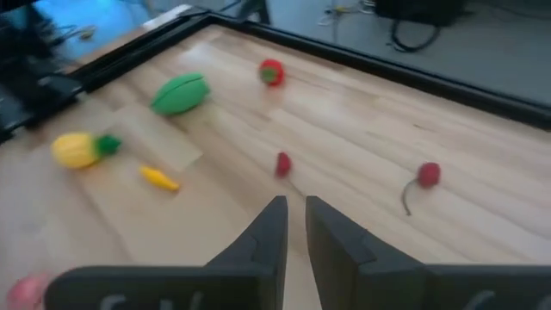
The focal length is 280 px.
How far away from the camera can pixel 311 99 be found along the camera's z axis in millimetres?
398

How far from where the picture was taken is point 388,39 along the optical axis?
2030 mm

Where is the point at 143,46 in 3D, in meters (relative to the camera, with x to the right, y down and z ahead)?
(-0.268, -0.226, 0.571)

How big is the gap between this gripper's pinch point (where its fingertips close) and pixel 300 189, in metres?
0.194

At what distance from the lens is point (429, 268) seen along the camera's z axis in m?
0.038

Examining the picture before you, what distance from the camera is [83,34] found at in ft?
9.830

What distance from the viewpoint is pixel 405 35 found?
1985 millimetres

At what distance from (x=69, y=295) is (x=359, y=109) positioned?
37.1cm

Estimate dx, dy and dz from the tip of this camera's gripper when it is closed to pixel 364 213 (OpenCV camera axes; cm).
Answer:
(7.9, 3.7, 16.3)

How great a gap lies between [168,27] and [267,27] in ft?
0.765

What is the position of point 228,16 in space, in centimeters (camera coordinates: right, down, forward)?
(-9.5, -29.9, 59.2)

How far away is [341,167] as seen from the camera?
31.3 centimetres

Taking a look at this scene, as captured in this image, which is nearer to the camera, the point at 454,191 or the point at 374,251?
the point at 374,251

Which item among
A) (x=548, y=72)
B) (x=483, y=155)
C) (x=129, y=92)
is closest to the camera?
(x=483, y=155)

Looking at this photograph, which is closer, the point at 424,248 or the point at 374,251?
the point at 374,251

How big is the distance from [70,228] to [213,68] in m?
0.326

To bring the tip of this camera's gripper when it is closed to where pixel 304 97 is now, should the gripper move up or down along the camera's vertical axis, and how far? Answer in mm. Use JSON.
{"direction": "up", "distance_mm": 104}

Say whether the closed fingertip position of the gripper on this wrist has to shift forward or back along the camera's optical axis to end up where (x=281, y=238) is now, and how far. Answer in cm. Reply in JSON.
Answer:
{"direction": "back", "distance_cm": 3.9}

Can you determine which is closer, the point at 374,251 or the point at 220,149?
the point at 374,251

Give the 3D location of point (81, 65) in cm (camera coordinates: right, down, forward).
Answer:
(-38.4, -18.4, 55.2)

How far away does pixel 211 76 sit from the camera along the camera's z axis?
18.94 inches

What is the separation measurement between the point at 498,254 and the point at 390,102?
21.1 centimetres

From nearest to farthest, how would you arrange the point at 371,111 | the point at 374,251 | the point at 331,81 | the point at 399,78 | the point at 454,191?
1. the point at 374,251
2. the point at 454,191
3. the point at 371,111
4. the point at 399,78
5. the point at 331,81

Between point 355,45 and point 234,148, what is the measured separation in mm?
1983

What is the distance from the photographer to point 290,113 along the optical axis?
15.16 inches

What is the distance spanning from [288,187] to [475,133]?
221 millimetres

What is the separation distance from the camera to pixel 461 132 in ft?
1.047
